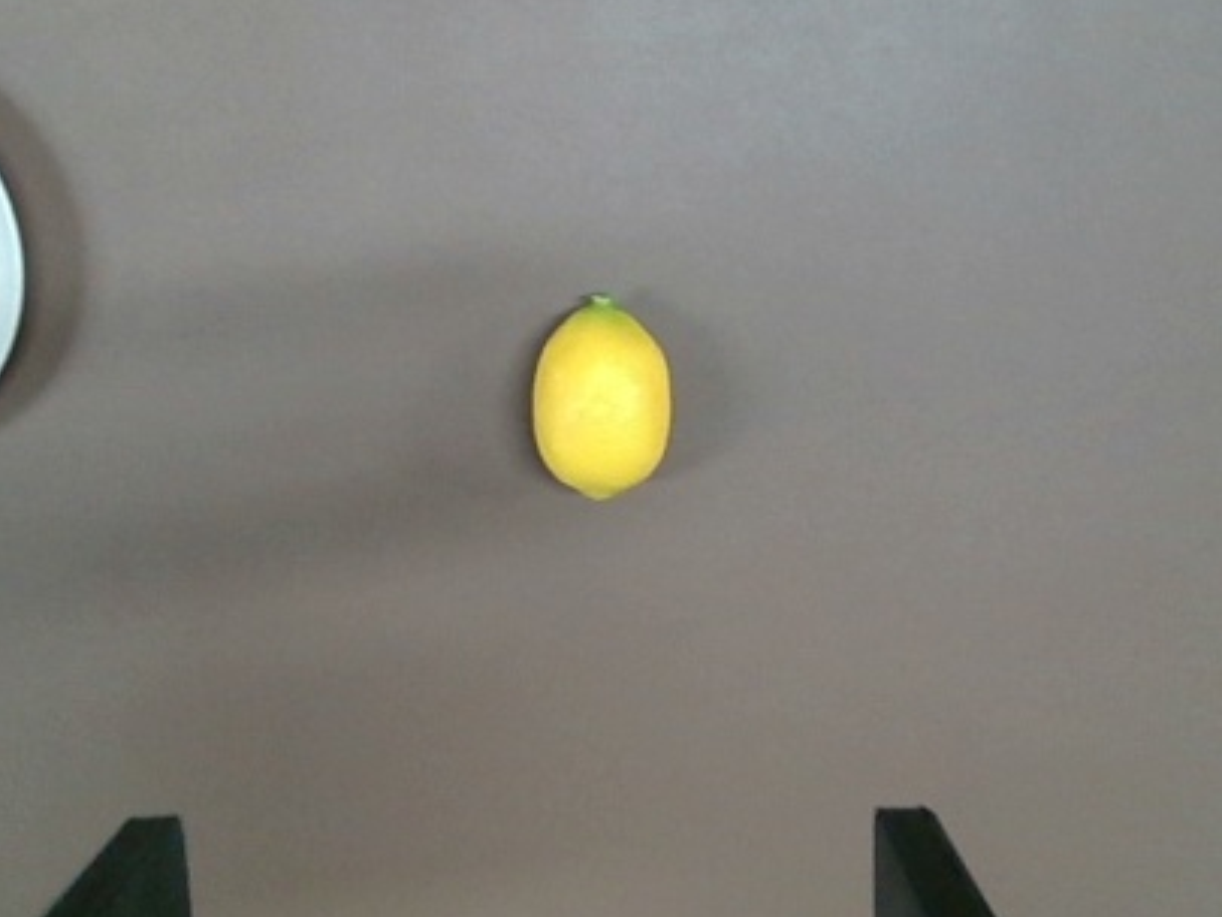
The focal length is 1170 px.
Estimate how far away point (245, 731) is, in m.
0.601
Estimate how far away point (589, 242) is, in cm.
54.9
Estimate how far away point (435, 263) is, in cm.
55.0
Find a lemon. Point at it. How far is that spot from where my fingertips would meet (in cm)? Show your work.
Where the fingertips would meet: pixel (534, 827), depth ≈ 16.4 cm
Lemon: pixel (598, 405), depth ≈ 50.5 cm
Forward = object depth − fingertip depth = 50.5 − 16.4 = 34.1 cm
Right of the fingertips ≈ 0.6 cm
Down from the fingertips ≈ -5.9 cm
Distance = √(forward² + right² + down²) = √(34.1² + 0.6² + (-5.9)²) = 34.6 cm
